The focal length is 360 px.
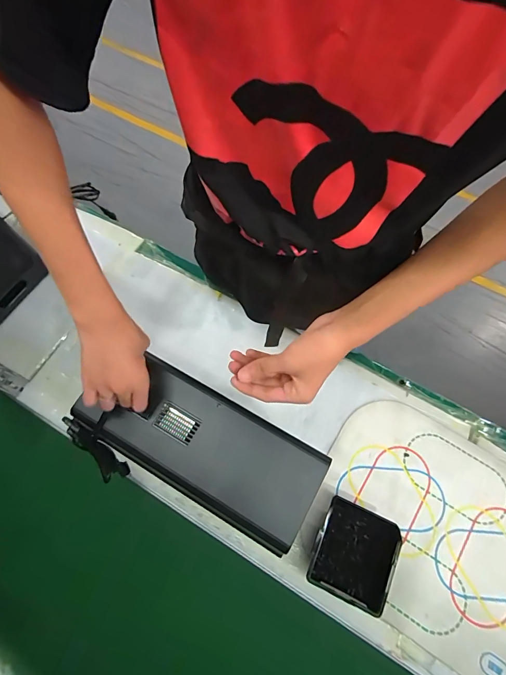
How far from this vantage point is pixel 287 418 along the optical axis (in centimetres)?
67.2

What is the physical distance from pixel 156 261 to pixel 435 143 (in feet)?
2.178

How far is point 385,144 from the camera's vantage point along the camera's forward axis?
24.3cm

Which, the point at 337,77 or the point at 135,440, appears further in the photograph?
the point at 135,440

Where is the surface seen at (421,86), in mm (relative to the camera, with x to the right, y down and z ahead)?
(91, -135, 197)

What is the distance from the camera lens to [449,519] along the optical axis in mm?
628

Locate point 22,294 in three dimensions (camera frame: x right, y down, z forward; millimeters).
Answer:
(-487, -90, 758)

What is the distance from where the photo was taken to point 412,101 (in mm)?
206

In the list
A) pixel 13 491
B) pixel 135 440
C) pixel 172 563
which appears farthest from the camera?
pixel 172 563

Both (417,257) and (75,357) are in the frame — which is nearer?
(417,257)

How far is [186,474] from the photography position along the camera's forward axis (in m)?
0.466

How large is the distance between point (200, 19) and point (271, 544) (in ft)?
1.714

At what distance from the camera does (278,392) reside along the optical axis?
40.9cm

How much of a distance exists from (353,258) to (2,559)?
796 millimetres

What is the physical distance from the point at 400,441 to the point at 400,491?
0.286 feet

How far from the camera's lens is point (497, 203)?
347 millimetres

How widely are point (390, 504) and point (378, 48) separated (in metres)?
0.653

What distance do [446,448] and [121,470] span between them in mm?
591

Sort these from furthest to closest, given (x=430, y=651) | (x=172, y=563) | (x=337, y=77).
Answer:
(x=172, y=563) → (x=430, y=651) → (x=337, y=77)

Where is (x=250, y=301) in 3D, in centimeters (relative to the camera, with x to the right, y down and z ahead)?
(-0.4, -5.2, 52.0)

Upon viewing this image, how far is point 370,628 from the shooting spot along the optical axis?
573mm

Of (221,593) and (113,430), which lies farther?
(221,593)

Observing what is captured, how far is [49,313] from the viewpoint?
757 millimetres
